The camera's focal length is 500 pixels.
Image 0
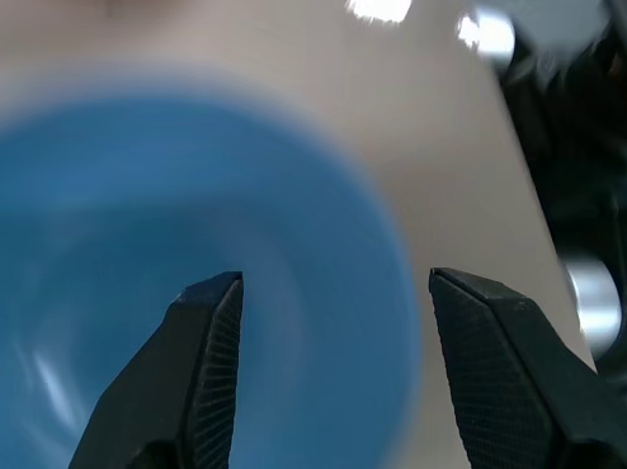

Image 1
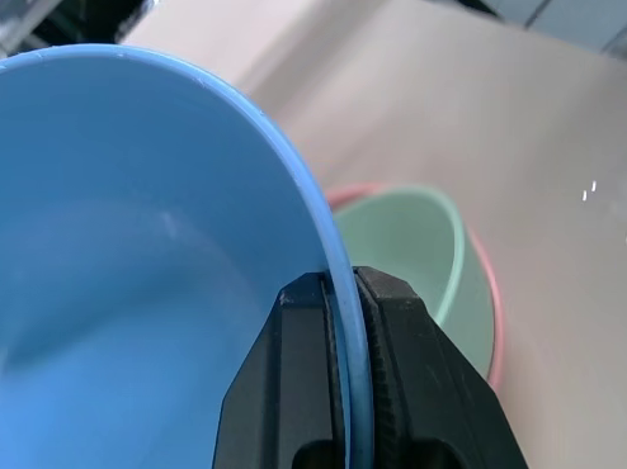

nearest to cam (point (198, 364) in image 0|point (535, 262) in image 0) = Point (198, 364) in image 0.
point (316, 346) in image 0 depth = 16 cm.
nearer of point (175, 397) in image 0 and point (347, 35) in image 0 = Point (175, 397) in image 0.
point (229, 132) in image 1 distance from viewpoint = 9 cm.
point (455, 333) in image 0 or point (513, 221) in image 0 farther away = Point (513, 221) in image 0.
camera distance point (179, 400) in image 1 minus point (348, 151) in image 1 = -21 cm.
